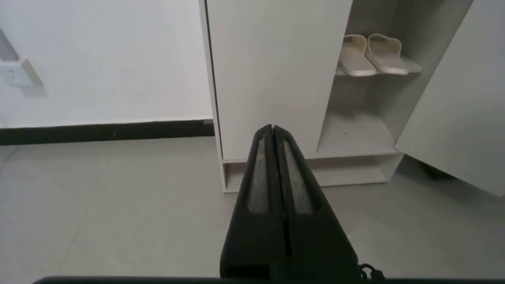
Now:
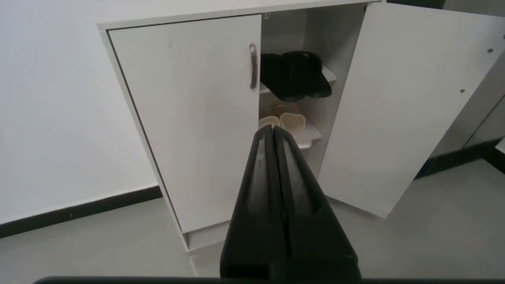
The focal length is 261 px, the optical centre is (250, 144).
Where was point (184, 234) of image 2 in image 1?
[225, 164]
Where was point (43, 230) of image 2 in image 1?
[84, 146]
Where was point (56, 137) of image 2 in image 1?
[108, 31]
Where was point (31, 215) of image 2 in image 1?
[75, 126]
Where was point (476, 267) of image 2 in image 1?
out of view
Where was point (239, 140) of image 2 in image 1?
[321, 19]
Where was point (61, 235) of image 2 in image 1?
[99, 153]
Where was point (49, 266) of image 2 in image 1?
[82, 178]
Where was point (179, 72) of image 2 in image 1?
out of view
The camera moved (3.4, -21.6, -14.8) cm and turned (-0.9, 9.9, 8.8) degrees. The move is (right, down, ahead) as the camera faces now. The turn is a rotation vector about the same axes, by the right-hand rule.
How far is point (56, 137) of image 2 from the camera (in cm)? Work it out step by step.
In image 1: (108, 31)
Lens distortion: small
Without the rotation = (108, 31) rotated by (0.9, -9.9, -8.8) degrees = (22, 41)
Shift in y = 41 - 137 = -96 px
Pixels from centre = 41 - 144 = -103 px
Depth = (focal length * move down - pixels from centre * move ahead) / shift = (261 * (-21.6) - (-103) * (-14.8)) / (-96) = (-5637.6 - 1524.4) / (-96) = -7162 / (-96) = 74.6 cm
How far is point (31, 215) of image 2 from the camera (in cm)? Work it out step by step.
In image 1: (75, 126)
Lens distortion: small
Without the rotation = (75, 126) rotated by (0.9, -9.9, -8.8) degrees = (-1, 154)
Shift in y = 154 - 215 = -61 px
Pixels from centre = 154 - 144 = 10 px
Depth = (focal length * move down - pixels from centre * move ahead) / shift = (261 * (-21.6) - 10 * (-14.8)) / (-61) = (-5637.6 - (-148)) / (-61) = -5489.6 / (-61) = 90.0 cm
